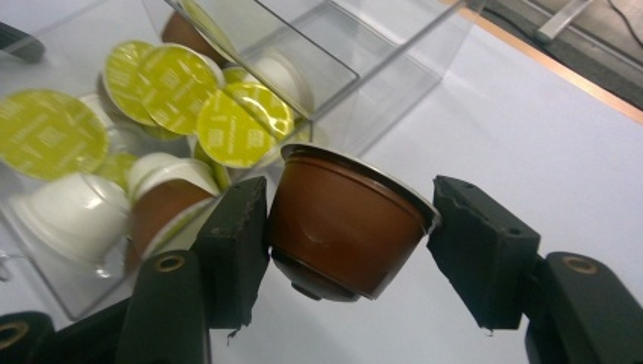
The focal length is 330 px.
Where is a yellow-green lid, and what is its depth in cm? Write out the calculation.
Location: (122, 79)
Edge pixels: (127, 41), (129, 117)
Size in pixels = √((129 - 127)² + (117 - 41)²) = 76 px
Physical size ≈ 4.6 cm
Distance = focal length × physical size / size in pixels = 330 × 4.6 / 76 = 20.0 cm
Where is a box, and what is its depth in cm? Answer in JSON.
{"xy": [369, 49], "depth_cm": 33.0}
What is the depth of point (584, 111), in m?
0.316
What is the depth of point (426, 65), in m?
0.251
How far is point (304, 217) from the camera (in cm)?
7.6
